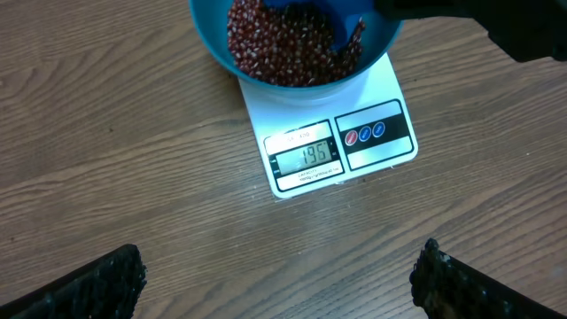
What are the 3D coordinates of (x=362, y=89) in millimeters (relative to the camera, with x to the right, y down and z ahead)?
(78, -71, 285)

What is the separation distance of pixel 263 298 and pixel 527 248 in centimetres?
26.9

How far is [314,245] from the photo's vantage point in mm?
289

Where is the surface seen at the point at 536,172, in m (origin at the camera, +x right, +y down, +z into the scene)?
(0.261, 0.012, 0.295)

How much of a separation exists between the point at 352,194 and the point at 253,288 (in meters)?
0.136

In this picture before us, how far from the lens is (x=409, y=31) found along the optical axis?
1.039 feet

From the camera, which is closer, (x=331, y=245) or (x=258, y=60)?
(x=258, y=60)

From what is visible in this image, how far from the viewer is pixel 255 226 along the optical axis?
29.2 cm

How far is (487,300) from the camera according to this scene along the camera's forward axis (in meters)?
0.066

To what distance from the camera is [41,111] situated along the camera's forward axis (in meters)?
0.310

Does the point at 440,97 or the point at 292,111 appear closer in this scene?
the point at 292,111

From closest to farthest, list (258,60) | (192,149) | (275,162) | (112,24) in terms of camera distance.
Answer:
(258,60)
(275,162)
(192,149)
(112,24)

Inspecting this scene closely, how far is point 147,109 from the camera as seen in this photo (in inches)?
12.17

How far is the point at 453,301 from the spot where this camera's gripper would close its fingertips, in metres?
0.051

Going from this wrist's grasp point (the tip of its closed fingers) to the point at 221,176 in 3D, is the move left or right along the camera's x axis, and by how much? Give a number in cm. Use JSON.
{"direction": "left", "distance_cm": 6.3}

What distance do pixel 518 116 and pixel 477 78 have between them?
5.8 centimetres

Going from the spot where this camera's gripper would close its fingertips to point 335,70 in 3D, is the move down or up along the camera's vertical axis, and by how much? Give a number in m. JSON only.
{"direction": "up", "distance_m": 0.114}

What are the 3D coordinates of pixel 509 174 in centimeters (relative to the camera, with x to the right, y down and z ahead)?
(23.4, 1.4, 29.5)

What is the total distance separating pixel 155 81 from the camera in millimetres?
313

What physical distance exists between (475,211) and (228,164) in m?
0.258

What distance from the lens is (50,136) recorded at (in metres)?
0.307

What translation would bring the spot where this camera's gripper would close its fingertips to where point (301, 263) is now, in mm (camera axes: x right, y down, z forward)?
(18, 69, 191)

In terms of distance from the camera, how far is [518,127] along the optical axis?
301mm

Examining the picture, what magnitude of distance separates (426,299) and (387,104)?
22.4 centimetres

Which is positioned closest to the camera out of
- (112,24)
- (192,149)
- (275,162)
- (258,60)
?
(258,60)

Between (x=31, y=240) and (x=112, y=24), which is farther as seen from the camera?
(x=112, y=24)

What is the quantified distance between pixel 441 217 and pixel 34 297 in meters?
0.314
